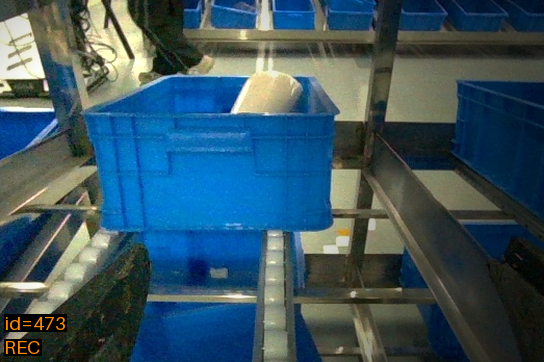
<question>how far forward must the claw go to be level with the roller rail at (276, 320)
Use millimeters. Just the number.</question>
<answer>215</answer>
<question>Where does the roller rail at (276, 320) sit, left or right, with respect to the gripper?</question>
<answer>left</answer>
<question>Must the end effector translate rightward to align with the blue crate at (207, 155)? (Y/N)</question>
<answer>N</answer>
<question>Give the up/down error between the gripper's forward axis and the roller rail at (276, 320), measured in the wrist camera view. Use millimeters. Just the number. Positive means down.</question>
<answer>+287</answer>
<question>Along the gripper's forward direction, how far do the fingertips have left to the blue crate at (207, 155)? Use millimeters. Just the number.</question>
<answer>388</answer>
